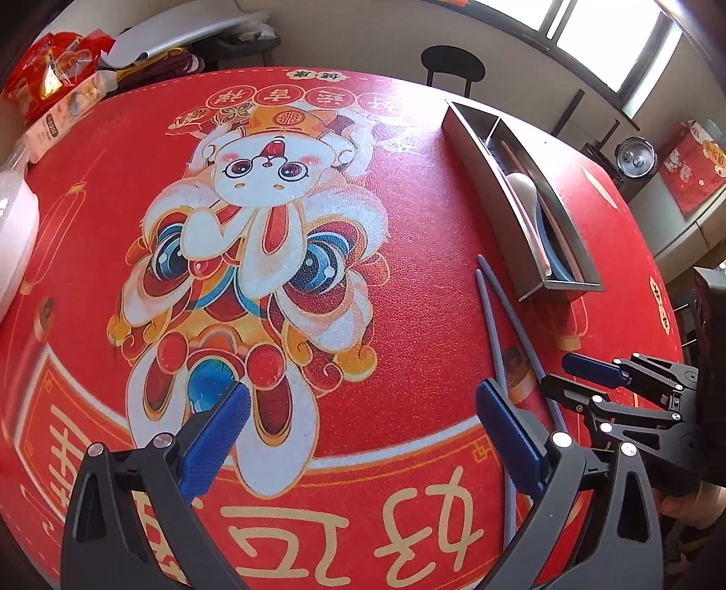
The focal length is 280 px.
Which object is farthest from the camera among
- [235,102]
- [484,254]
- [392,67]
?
[392,67]

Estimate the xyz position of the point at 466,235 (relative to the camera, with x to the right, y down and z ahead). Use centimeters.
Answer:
(9.3, -5.9, 22.9)

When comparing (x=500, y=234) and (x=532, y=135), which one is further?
(x=532, y=135)

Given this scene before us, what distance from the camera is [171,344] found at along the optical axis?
150mm

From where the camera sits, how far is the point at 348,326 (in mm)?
177

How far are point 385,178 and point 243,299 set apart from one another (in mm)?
168

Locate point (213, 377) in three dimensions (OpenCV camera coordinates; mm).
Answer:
(-89, 45, 148)

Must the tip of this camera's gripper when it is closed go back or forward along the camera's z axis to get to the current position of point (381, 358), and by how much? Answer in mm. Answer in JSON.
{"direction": "forward", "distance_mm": 41}

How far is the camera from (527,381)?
180 mm

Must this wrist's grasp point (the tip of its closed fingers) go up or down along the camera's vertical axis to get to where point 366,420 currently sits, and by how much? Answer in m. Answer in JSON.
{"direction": "down", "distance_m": 0.035}

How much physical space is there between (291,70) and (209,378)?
0.49m

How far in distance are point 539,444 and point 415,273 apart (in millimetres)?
153

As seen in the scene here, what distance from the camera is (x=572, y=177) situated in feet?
1.16

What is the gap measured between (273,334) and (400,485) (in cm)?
12.1

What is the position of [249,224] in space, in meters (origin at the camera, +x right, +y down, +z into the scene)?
(-0.085, -0.060, 0.198)

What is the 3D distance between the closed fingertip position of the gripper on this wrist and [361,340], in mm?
45

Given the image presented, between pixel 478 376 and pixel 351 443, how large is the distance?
0.10 metres

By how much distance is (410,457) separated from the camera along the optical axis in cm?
14.7

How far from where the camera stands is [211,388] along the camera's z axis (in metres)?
0.14

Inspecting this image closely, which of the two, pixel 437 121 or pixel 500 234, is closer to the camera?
pixel 500 234

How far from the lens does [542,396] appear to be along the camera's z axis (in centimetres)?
17.6

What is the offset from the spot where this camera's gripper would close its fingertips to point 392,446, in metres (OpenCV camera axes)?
(0.019, 0.050, 0.018)

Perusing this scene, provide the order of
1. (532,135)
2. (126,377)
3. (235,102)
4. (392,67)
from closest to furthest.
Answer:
(126,377), (235,102), (532,135), (392,67)

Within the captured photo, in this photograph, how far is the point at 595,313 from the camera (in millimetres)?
224

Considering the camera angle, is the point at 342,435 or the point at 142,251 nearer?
the point at 342,435

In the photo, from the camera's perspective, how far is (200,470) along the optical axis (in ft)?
0.20

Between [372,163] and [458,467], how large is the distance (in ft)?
0.88
